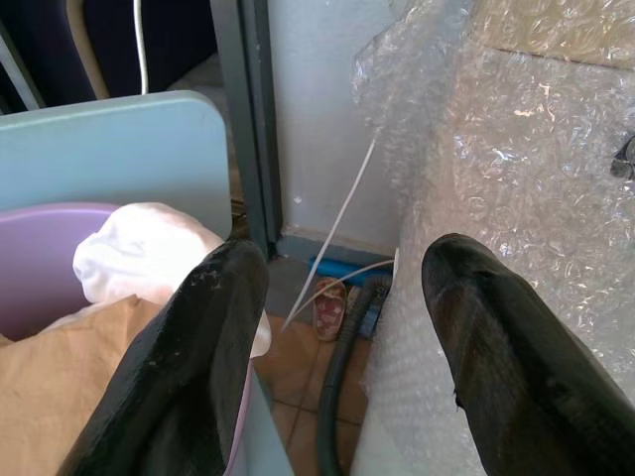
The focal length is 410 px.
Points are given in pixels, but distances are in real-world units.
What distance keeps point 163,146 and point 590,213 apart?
1.174 feet

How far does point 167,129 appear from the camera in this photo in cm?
38.3

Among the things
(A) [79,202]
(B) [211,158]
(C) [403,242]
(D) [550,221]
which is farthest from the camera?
(B) [211,158]

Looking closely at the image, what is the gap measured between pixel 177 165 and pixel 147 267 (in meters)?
0.12

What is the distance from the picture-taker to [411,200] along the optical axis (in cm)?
21.8

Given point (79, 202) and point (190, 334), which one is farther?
point (79, 202)

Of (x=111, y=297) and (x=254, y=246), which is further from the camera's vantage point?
(x=111, y=297)

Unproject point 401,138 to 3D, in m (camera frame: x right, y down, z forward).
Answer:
(0.042, -0.050, 0.202)

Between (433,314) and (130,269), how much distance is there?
1.016ft

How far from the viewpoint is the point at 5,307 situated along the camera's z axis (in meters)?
0.36

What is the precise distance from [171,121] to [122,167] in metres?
0.06

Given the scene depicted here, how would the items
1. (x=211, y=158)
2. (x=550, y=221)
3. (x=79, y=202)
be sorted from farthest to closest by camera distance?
(x=211, y=158), (x=79, y=202), (x=550, y=221)

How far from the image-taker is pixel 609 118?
5.12 inches

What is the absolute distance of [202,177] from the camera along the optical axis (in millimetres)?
420

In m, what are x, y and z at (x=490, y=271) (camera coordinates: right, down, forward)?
(0.034, 0.007, 0.079)

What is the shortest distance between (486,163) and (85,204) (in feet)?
1.07

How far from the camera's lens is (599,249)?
15.0 cm

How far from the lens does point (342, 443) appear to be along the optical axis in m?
0.80

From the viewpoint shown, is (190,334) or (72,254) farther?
(72,254)

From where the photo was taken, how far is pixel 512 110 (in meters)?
0.14

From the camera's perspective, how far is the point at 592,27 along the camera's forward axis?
121 millimetres

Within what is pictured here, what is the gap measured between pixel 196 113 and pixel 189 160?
47mm

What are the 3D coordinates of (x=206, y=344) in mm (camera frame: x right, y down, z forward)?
(-17, 17, 62)
